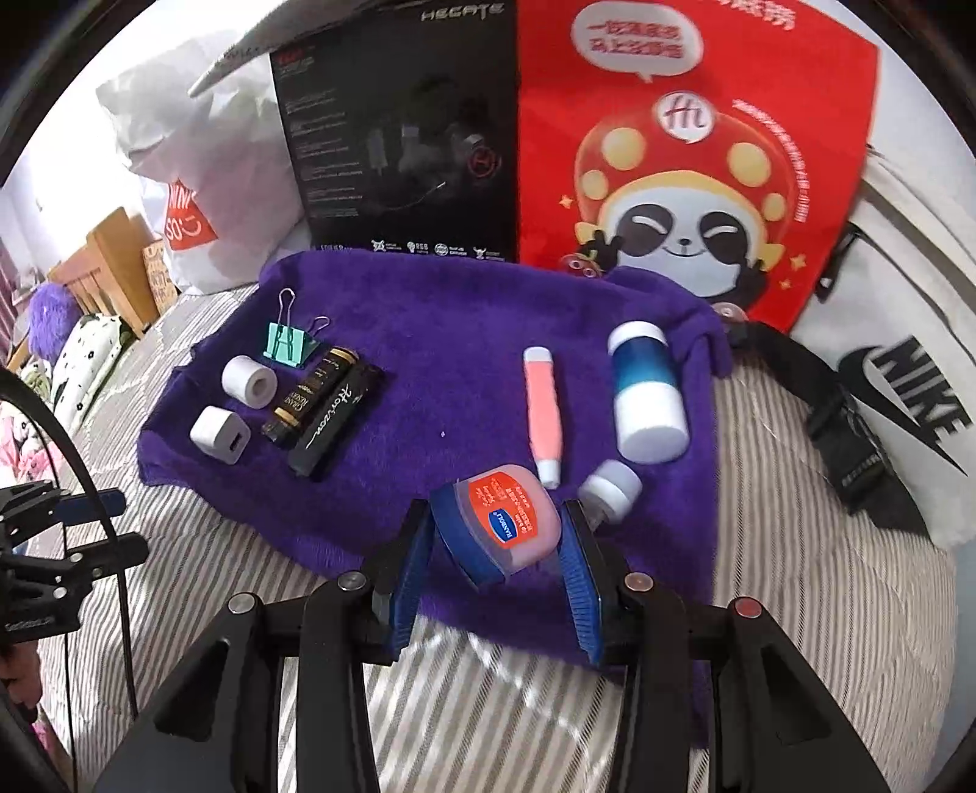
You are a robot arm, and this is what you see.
Measure the small white cap at 615,485 to the purple towel at 449,329, straight line. (in cm)
The distance of the small white cap at 615,485 from the purple towel at 449,329 is about 15.3 cm.
Give me the width of the small Vaseline jar at 496,521, please. (in cm)
In reality, the small Vaseline jar at 496,521 is 3.5 cm wide.
Next, the distance between the pink tube at 540,387 and the small Vaseline jar at 496,521. (in cm)
The straight-line distance between the pink tube at 540,387 and the small Vaseline jar at 496,521 is 11.0 cm.
